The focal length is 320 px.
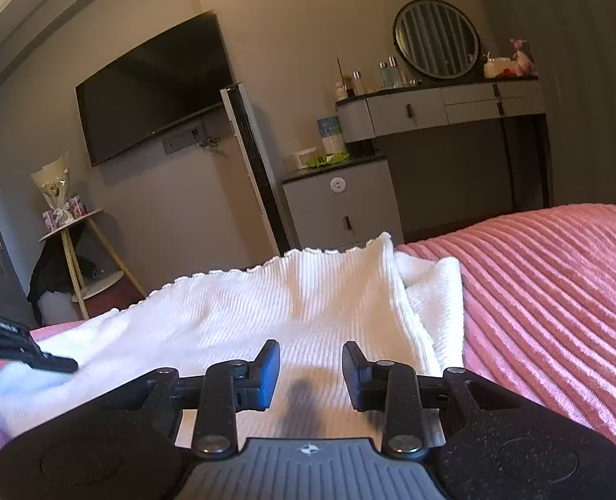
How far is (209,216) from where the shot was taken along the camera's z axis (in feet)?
5.596

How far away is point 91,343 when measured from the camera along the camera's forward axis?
0.279 m

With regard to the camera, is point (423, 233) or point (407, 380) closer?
point (407, 380)

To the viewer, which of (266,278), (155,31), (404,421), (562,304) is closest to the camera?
(404,421)

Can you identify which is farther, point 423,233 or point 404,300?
point 423,233

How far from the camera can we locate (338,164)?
3.869 ft

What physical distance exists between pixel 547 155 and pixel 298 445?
153.0cm

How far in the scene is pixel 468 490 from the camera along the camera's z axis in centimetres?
3.9

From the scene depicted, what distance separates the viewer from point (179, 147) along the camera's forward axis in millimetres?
1591

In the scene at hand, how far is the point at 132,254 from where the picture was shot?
1813 millimetres

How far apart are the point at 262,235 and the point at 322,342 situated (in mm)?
1551

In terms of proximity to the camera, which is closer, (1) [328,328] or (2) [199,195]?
(1) [328,328]

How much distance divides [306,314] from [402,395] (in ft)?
0.565

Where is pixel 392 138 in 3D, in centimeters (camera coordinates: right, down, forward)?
(40.0, -53.8, 145.1)

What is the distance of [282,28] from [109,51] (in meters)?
1.010

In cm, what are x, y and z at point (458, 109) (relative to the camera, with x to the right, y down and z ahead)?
(55.6, -53.3, 103.5)

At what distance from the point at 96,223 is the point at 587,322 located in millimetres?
2184

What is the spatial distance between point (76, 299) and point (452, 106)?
2.058 metres

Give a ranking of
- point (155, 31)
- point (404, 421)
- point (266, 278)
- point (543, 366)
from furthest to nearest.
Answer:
point (155, 31)
point (266, 278)
point (543, 366)
point (404, 421)

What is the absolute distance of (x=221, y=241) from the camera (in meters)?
1.748

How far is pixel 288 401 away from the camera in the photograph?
15.8cm

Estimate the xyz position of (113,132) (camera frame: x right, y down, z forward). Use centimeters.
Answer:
(-106.8, -66.5, 147.4)

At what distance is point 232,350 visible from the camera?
21.7 cm
